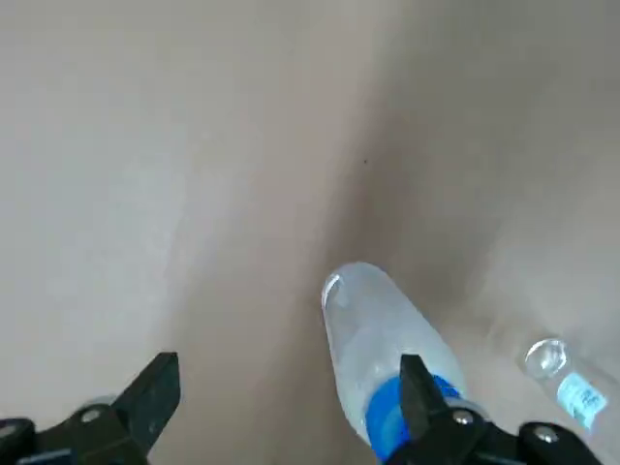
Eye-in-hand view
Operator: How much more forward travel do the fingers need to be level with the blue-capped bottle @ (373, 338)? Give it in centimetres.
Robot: 8.0 cm or so.
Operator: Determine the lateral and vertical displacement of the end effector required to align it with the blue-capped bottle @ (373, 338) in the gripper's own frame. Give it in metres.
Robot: It's 0.046 m right and 0.023 m down in the gripper's frame.
